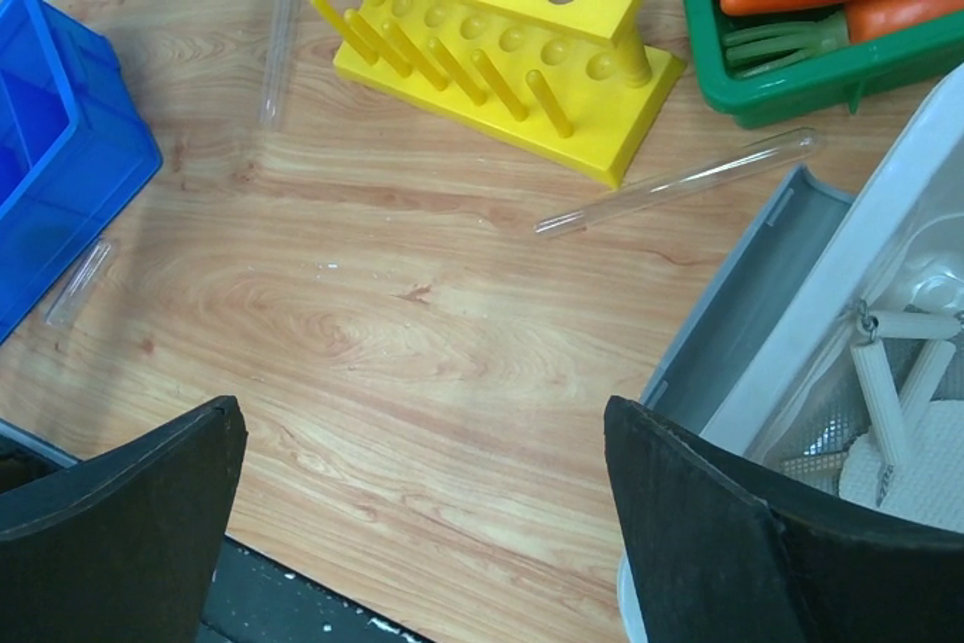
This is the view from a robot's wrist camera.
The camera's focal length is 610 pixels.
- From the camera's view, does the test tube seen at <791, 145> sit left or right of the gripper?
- Right
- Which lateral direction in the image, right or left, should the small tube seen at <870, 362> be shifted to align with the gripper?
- Left
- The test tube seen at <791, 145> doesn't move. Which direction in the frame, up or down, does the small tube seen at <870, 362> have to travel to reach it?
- Up
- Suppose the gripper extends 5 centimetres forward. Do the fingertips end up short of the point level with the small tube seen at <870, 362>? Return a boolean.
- True
